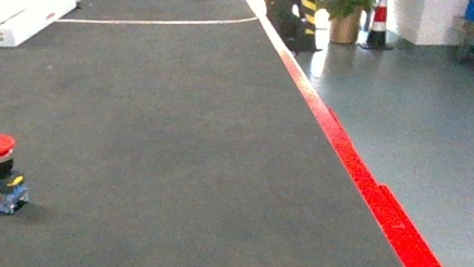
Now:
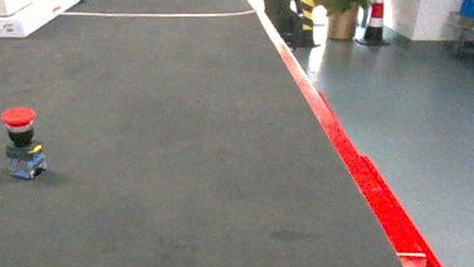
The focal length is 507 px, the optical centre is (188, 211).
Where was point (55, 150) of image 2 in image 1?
[40, 178]
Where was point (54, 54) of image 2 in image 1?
[46, 66]
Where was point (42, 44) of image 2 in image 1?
[33, 54]
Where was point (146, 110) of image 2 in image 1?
[142, 129]
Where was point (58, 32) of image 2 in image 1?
[51, 40]
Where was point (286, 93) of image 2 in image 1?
[293, 110]
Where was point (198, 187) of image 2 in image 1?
[198, 223]
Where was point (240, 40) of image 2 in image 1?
[243, 50]
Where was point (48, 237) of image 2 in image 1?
out of view
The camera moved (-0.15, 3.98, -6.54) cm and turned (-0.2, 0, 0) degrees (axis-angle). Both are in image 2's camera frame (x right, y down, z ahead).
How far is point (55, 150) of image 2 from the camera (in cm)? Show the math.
In image 1: (40, 178)
Lens distortion: small
Without the rotation = (40, 178) rotated by (0.2, 0, 0) degrees = (40, 176)
Shift in y = 176 - 150 = 26 px
Pixels from centre = 176 - 211 = -35 px
Depth = (focal length * move down - pixels from centre * move ahead) / shift = (507 * 3.98 - (-35) * (-6.54)) / 26 = (2017.86 - 228.9) / 26 = 1788.96 / 26 = 68.8 cm
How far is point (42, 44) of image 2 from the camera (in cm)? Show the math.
In image 1: (33, 54)
Lens distortion: small
Without the rotation = (33, 54) rotated by (0.2, 0, 0) degrees = (33, 52)
Shift in x = 33 - 42 = -9 px, too small to triangulate
Depth ~ 118.3 cm
